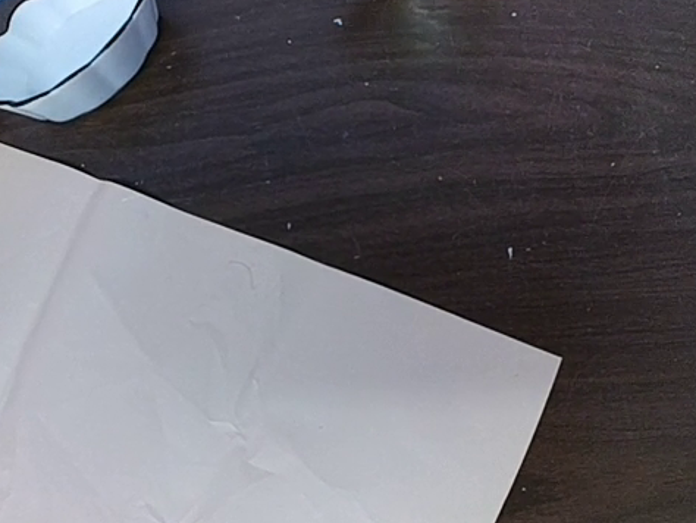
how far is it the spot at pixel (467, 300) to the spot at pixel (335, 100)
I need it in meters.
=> 0.128
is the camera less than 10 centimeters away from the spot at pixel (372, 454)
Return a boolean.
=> false
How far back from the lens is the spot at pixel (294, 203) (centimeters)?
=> 24.7
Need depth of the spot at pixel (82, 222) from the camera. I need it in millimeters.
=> 265
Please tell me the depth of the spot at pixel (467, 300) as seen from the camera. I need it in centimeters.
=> 21.9
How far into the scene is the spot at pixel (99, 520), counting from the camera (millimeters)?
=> 209
